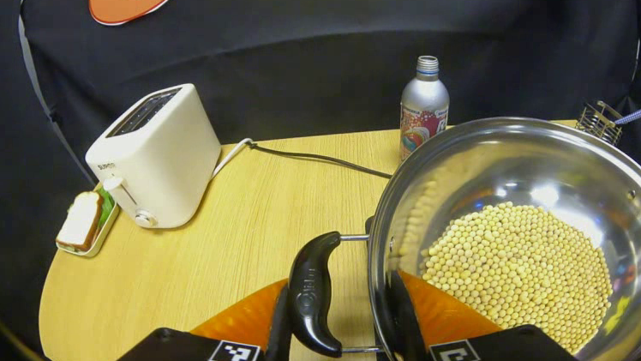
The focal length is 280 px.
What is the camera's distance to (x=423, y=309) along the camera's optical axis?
0.102m

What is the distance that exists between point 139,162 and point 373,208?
0.995ft

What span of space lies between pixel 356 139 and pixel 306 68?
0.663 ft

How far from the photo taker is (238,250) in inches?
12.68

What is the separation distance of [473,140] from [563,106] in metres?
0.584

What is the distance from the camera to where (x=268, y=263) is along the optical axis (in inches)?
11.93

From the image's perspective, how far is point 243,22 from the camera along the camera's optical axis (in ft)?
1.446

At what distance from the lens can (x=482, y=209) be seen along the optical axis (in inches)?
8.43

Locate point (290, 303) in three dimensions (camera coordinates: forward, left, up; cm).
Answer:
(12.1, 1.6, -6.7)

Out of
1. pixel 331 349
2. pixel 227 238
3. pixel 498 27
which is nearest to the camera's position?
pixel 331 349

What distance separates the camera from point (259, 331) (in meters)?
0.094

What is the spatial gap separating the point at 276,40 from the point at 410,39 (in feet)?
0.868

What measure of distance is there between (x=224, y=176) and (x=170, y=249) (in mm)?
167

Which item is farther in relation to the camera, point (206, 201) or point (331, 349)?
point (206, 201)

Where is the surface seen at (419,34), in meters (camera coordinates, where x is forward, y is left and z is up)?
(0.440, -0.187, 0.324)

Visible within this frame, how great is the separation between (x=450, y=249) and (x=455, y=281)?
32 mm

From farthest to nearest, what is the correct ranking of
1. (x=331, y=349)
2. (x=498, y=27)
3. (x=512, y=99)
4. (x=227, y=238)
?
(x=512, y=99)
(x=498, y=27)
(x=227, y=238)
(x=331, y=349)

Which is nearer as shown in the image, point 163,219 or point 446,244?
point 446,244

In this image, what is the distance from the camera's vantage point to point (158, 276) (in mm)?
299

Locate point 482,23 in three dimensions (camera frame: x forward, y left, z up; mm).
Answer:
(394, -318, 358)

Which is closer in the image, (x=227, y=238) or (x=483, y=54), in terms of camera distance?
(x=227, y=238)

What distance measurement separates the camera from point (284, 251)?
0.314 metres

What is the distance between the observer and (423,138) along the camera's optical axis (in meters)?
0.313
